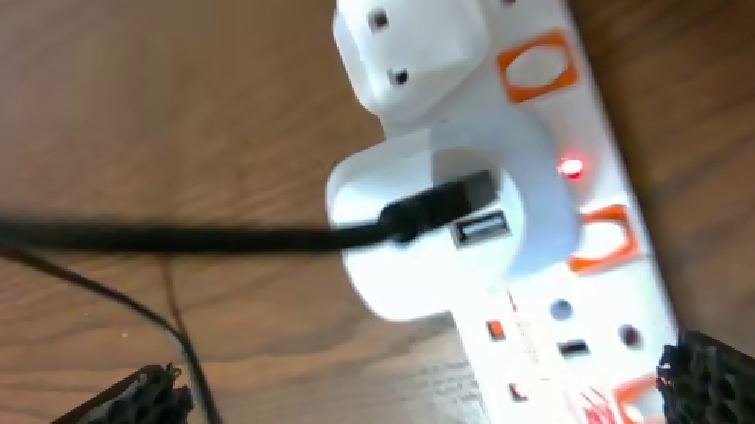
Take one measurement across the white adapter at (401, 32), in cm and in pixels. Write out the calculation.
Physical span ≈ 4.6 cm
Edges: (342, 56), (479, 2)
Span in the image = √((479 − 342)² + (56 − 2)²) = 147 px
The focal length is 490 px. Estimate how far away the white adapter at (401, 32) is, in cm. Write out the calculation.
Distance = focal length × physical span ÷ span in the image = 490 × 4.6 ÷ 147 = 15.3 cm
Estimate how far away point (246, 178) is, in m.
0.219
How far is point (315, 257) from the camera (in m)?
0.213
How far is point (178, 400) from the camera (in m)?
0.094
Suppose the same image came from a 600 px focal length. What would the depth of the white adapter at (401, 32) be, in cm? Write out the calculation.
Distance = focal length × physical span ÷ span in the image = 600 × 4.6 ÷ 147 = 18.8 cm
